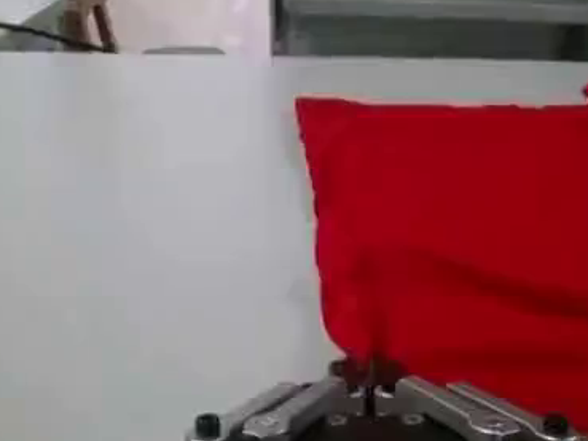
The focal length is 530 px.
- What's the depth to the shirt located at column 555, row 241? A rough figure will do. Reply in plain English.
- The shirt located at column 555, row 241 appears at a camera distance of 300 mm.
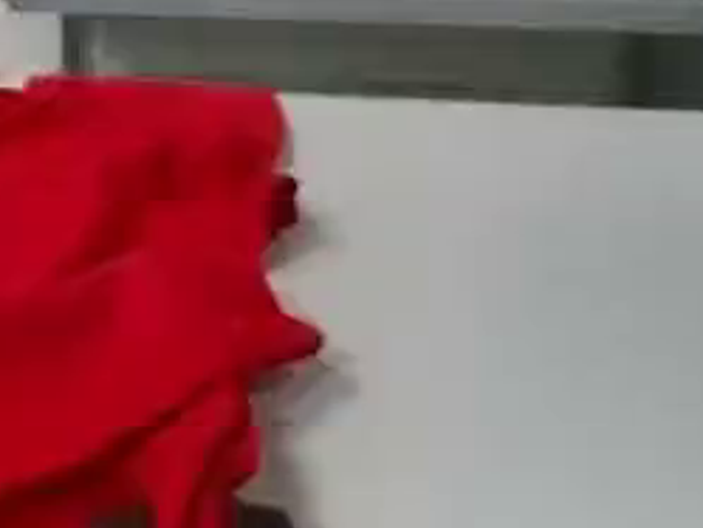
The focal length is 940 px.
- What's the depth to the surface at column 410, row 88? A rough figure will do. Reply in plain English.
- The surface at column 410, row 88 appears at a camera distance of 1611 mm.
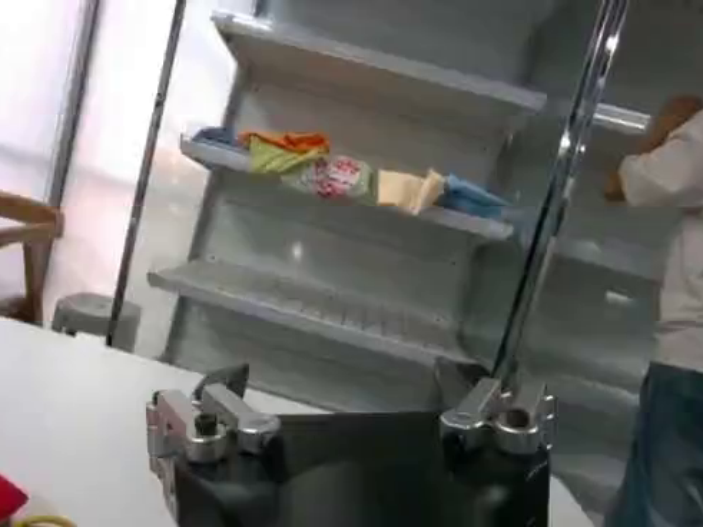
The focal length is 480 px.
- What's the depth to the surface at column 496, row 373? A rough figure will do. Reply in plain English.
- The surface at column 496, row 373 appears at a camera distance of 1127 mm.
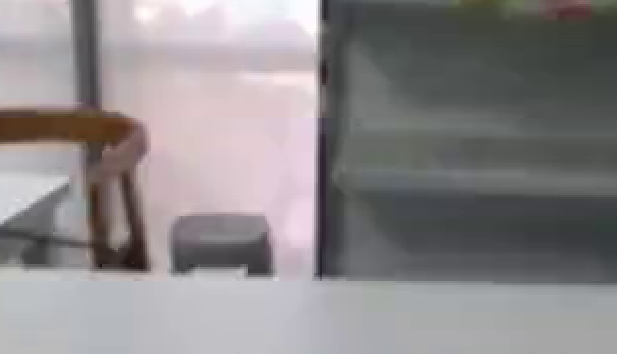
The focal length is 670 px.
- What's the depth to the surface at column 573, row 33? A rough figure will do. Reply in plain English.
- The surface at column 573, row 33 appears at a camera distance of 1582 mm.
